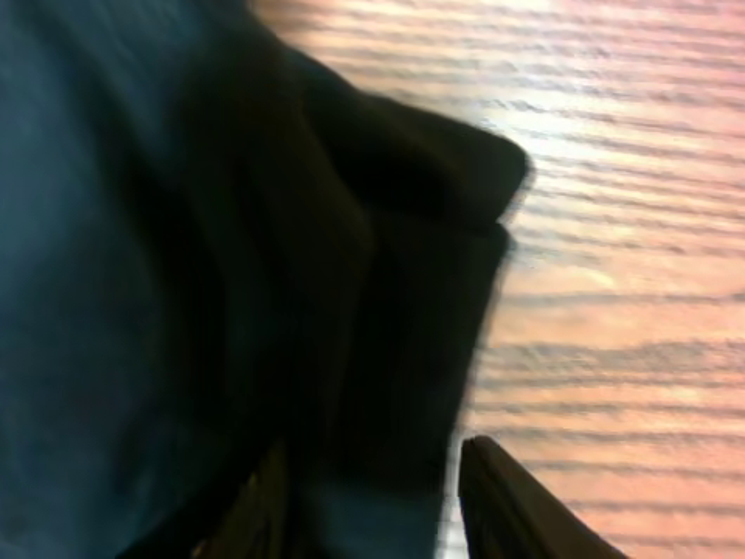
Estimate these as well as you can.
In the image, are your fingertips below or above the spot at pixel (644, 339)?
below

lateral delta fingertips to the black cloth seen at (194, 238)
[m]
left: 0.042

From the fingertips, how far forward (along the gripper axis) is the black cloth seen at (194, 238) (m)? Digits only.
0.040

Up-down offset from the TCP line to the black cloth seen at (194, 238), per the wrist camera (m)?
up: 0.030

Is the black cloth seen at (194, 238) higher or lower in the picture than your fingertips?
higher

